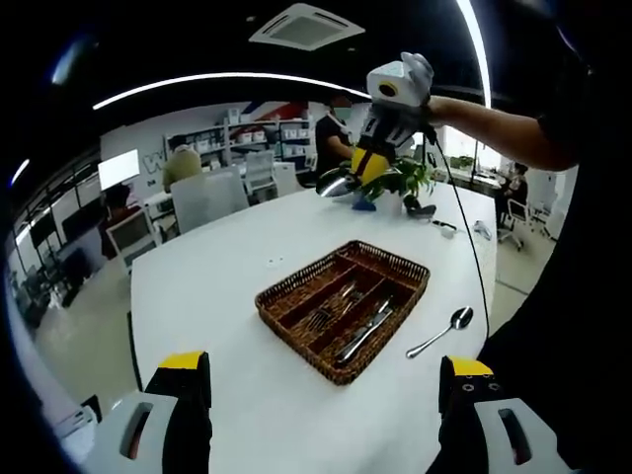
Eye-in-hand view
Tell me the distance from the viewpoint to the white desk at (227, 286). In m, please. 0.521 m
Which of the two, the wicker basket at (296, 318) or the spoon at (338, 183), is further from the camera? the wicker basket
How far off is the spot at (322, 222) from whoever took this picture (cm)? 86.2 cm
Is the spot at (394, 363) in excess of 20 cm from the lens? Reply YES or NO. YES
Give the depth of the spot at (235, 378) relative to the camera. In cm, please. 30.0 cm
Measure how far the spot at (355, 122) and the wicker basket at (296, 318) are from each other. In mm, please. 6536 mm
